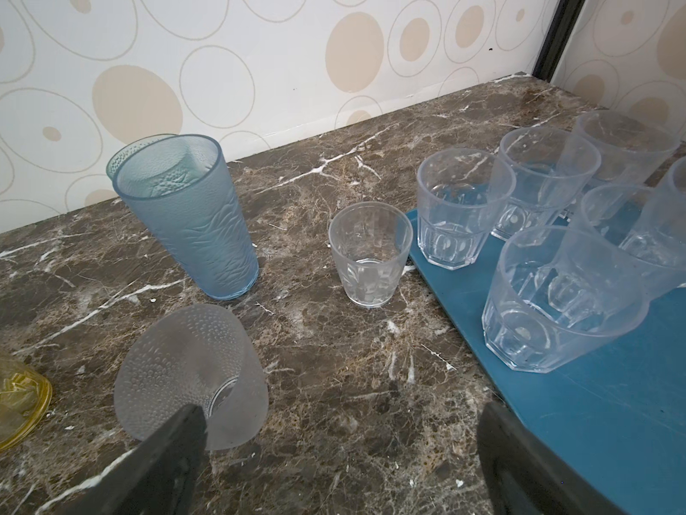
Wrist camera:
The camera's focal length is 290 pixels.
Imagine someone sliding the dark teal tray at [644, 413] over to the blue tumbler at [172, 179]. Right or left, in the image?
left

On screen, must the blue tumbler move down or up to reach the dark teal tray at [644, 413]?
down

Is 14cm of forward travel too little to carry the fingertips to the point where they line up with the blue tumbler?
yep

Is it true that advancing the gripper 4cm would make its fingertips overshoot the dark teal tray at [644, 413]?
nope

